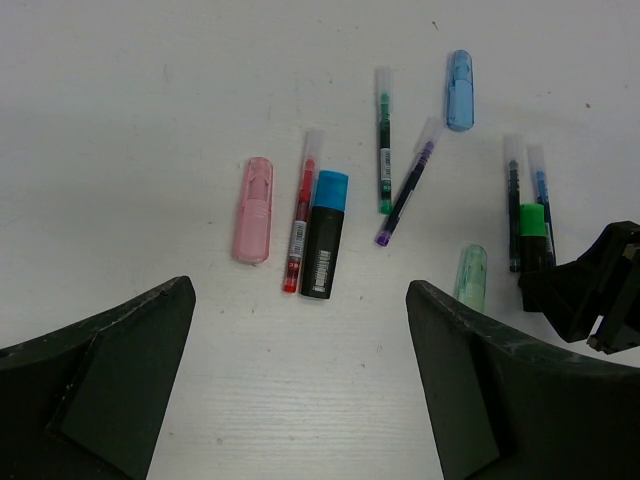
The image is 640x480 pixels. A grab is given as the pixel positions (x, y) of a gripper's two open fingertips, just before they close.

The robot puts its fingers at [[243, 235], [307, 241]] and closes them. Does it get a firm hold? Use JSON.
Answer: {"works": false, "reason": "finger_hits_object"}

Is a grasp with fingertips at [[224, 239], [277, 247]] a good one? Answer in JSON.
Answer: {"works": true}

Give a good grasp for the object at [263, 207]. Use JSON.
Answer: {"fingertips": [[226, 205], [284, 215]]}

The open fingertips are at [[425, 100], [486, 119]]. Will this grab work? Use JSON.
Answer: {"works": true}

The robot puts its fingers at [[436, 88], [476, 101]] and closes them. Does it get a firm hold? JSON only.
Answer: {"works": true}

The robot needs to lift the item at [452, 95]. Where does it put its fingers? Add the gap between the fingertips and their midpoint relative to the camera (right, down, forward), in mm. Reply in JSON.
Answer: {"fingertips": [[437, 85], [475, 96]], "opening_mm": 45, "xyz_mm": [145, -153, 391]}

